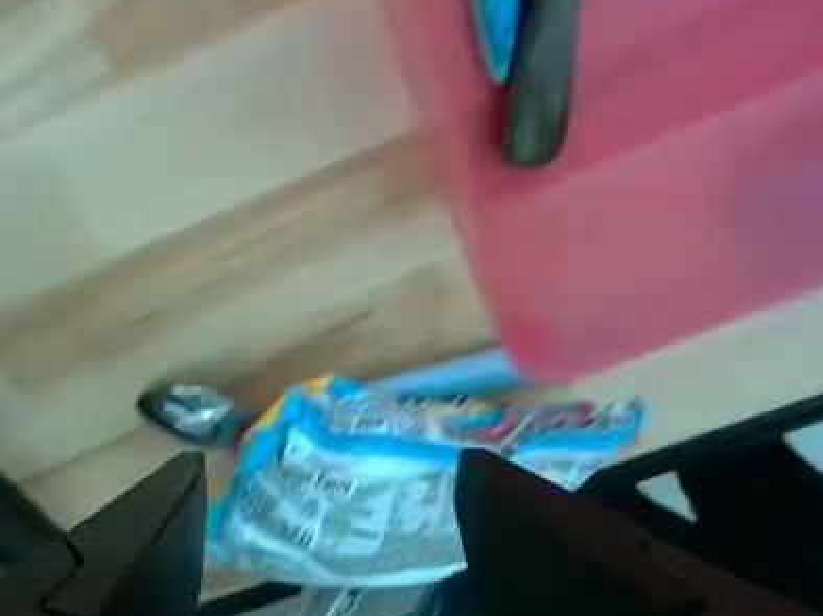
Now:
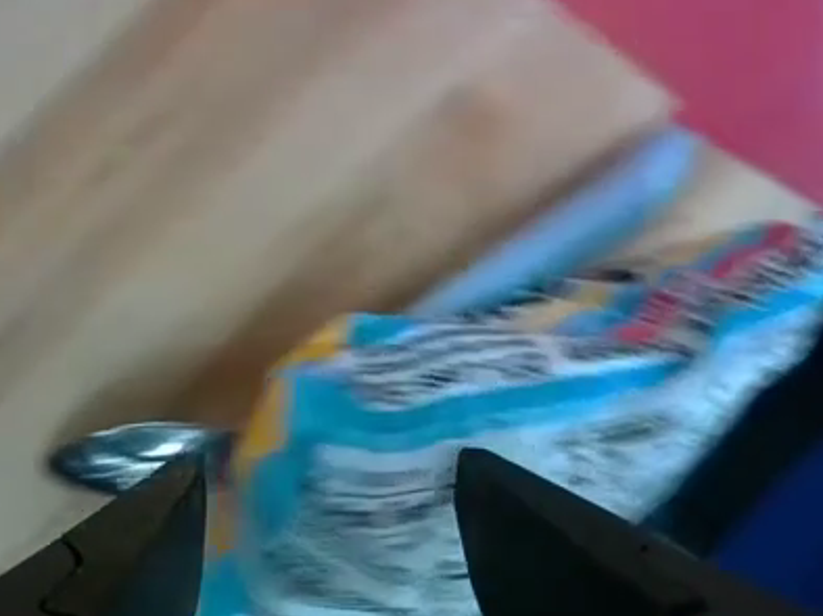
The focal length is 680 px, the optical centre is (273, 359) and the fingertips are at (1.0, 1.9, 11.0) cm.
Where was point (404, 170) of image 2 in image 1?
[388, 302]
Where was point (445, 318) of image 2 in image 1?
[389, 394]
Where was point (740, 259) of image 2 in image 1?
[560, 414]
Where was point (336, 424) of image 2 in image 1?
[307, 427]
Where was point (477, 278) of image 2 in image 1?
[411, 375]
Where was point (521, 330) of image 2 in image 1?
[425, 414]
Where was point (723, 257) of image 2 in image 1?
[551, 410]
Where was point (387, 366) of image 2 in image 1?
[343, 408]
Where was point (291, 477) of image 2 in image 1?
[273, 447]
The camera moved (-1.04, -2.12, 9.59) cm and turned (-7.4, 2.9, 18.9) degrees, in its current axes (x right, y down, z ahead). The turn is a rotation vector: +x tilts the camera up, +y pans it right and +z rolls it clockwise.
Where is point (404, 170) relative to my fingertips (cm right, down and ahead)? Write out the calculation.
Same point in image 1: (388, 302)
Lens distortion: small
Corrected for the turn = (388, 302) rotated by (7.4, -2.9, -18.9) degrees = (316, 185)
Shift in x = 316 - 404 = -88 px
Pixels from centre = 316 - 273 = 43 px
Depth = (focal length * move right - pixels from centre * move ahead) / shift = (680 * (-1.04) - 43 * 9.59) / (-88) = (-707.2 - 412.37) / (-88) = -1119.57 / (-88) = 12.7 cm
Right of the camera = (x - centre x) * depth / focal length = (404 - 273) * 12.7 / 680 = 2.4 cm
Down from the camera = (y - centre y) * depth / focal length = (170 - 359) * 12.7 / 680 = -3.5 cm
Offset = (right, down, depth) - fingertips = (2.4, -3.5, 12.7) - (1.0, 1.9, 11.0) = (1.4, -5.4, 1.7) cm
If I closed now, would that point be between the fingertips? no
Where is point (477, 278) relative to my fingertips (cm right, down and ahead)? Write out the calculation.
Same point in image 1: (411, 375)
Lens distortion: small
Corrected for the turn = (411, 375) rotated by (7.4, -2.9, -18.9) degrees = (361, 249)
Shift in x = 361 - 477 = -116 px
Pixels from centre = 361 - 273 = 88 px
Depth = (focal length * move right - pixels from centre * move ahead) / shift = (680 * (-1.04) - 88 * 9.59) / (-116) = (-707.2 - 843.92) / (-116) = -1551.12 / (-116) = 13.4 cm
Right of the camera = (x - centre x) * depth / focal length = (477 - 273) * 13.4 / 680 = 4.0 cm
Down from the camera = (y - centre y) * depth / focal length = (278 - 359) * 13.4 / 680 = -1.6 cm
Offset = (right, down, depth) - fingertips = (4.0, -1.6, 13.4) - (1.0, 1.9, 11.0) = (3.0, -3.5, 2.4) cm
If I closed now, would that point be between the fingertips? no
